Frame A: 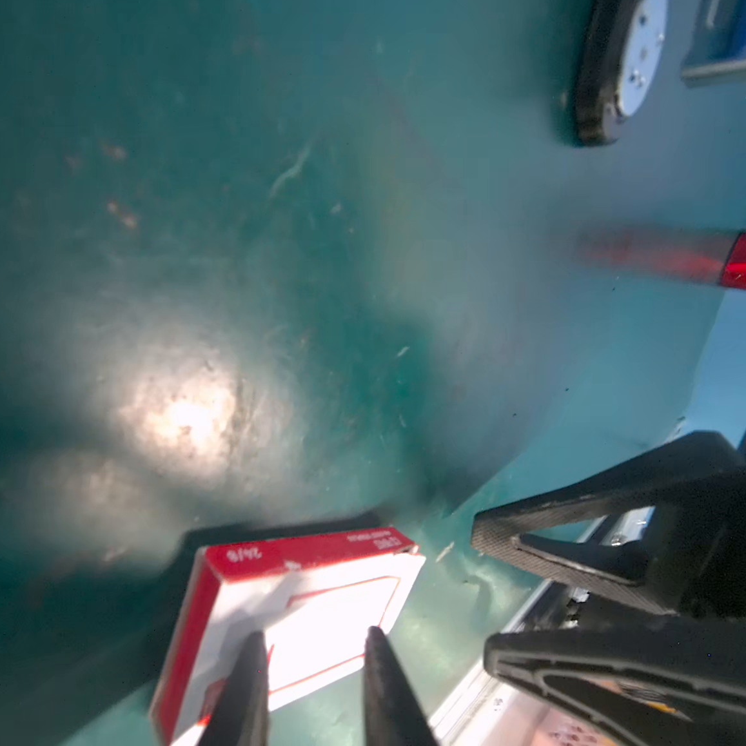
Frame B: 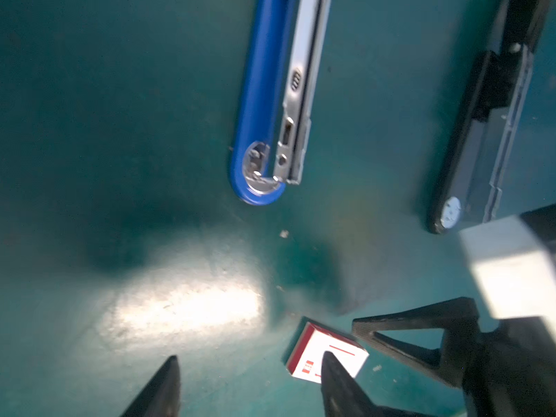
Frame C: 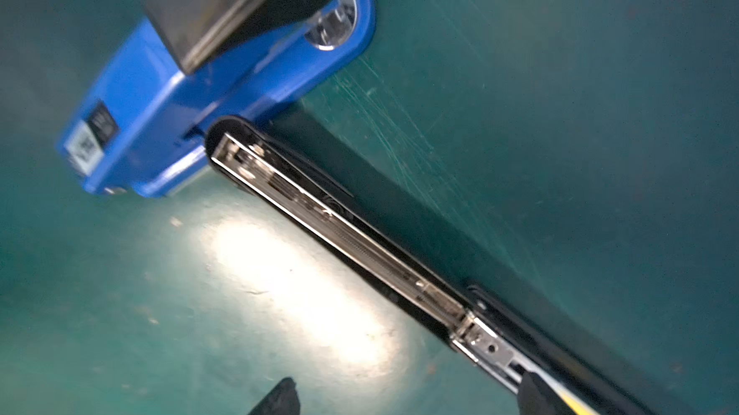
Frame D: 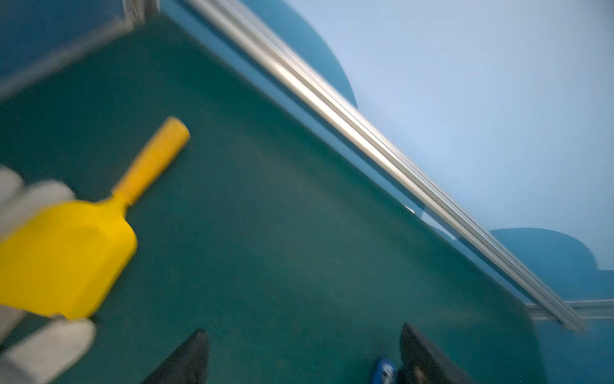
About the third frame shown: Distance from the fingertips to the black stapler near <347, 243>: 6.5 cm.
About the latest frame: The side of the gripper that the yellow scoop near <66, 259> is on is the left.
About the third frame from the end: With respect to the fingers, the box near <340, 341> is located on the right.
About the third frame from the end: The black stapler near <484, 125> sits 27.6 cm from the gripper's fingertips.
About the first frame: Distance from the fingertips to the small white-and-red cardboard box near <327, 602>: 1.4 cm.
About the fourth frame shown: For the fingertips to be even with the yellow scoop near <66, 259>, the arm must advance 7.7 cm.
